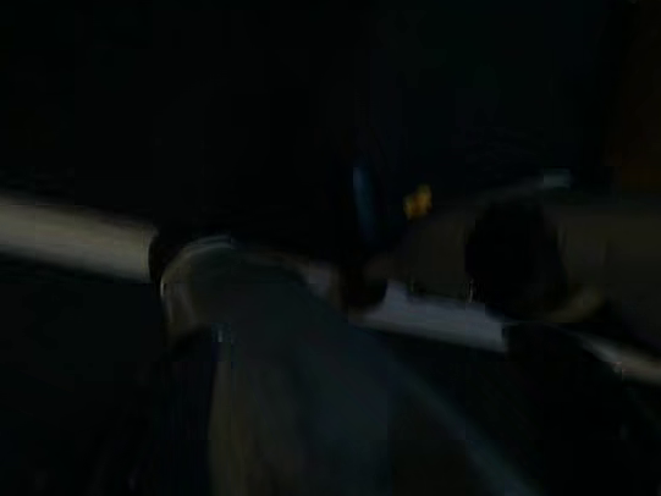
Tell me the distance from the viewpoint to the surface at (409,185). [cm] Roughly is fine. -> 70
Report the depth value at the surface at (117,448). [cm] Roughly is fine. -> 7
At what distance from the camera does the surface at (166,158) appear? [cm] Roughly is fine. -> 58
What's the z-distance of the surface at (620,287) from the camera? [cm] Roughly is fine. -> 30
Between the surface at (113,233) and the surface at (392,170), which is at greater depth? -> surface at (392,170)
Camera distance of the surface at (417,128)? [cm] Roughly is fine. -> 70
